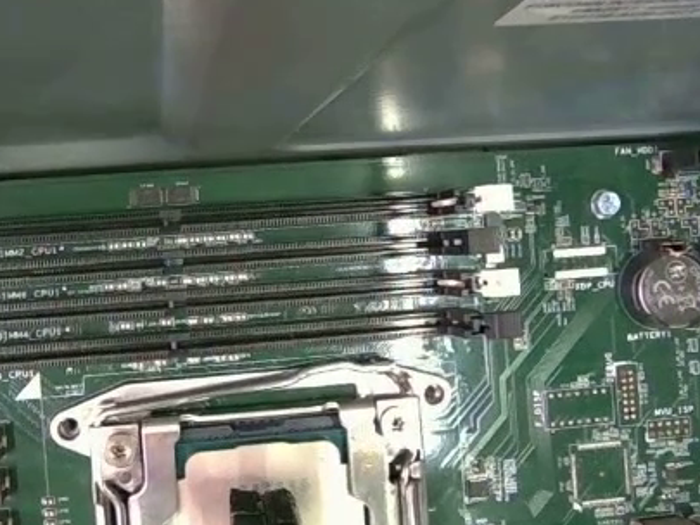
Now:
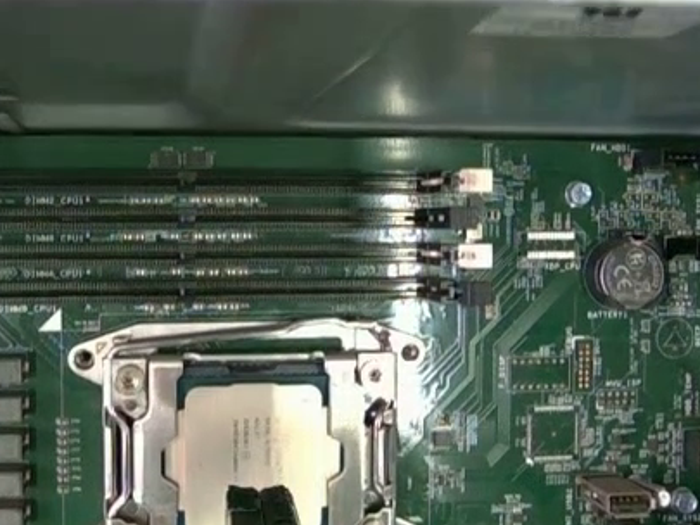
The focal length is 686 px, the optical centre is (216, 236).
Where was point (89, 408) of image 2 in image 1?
[77, 483]
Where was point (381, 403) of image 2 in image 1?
[406, 454]
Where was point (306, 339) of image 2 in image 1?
[317, 388]
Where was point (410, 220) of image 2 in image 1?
[423, 246]
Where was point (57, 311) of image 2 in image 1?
[35, 376]
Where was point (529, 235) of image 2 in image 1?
[556, 253]
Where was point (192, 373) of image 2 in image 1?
[192, 436]
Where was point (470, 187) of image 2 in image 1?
[488, 205]
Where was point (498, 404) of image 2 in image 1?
[537, 445]
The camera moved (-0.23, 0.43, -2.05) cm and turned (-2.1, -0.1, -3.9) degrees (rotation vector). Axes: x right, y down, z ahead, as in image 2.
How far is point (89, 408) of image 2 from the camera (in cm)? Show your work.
In image 1: (77, 483)
Lens distortion: small
Corrected for the turn = (77, 483) rotated by (2.1, 0.1, 3.9) degrees = (64, 445)
Shift in y = 445 − 408 = 37 px
Pixels from centre = 445 − 236 = 209 px
Depth = (focal length × move down − pixels from centre × move ahead) / shift = (686 × 0.43 − 209 × (-2.05)) / 37 = (294.98 − (-428.45)) / 37 = 723.43 / 37 = 19.6 cm
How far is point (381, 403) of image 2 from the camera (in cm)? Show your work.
In image 1: (406, 454)
Lens distortion: small
Corrected for the turn = (406, 454) rotated by (2.1, 0.1, 3.9) degrees = (391, 439)
Shift in y = 439 − 403 = 36 px
Pixels from centre = 439 − 236 = 203 px
Depth = (focal length × move down − pixels from centre × move ahead) / shift = (686 × 0.43 − 203 × (-2.05)) / 36 = (294.98 − (-416.15)) / 36 = 711.13 / 36 = 19.8 cm
